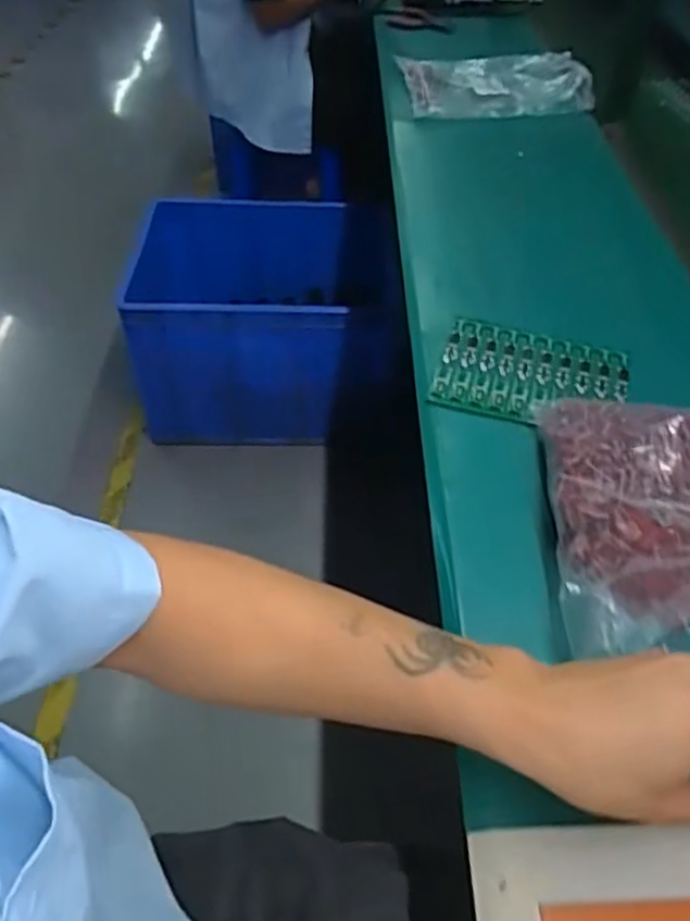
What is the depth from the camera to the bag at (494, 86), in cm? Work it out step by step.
Edge pixels: (406, 89), (592, 83)
Real size across the line of sight ~ 28.0 cm
Size in pixels = sqrt((592 - 406)**2 + (89 - 83)**2) = 186 px
Focal length ~ 720 px
Distance from the camera = focal length * real size / size in pixels = 720 * 28.0 / 186 = 108.4 cm
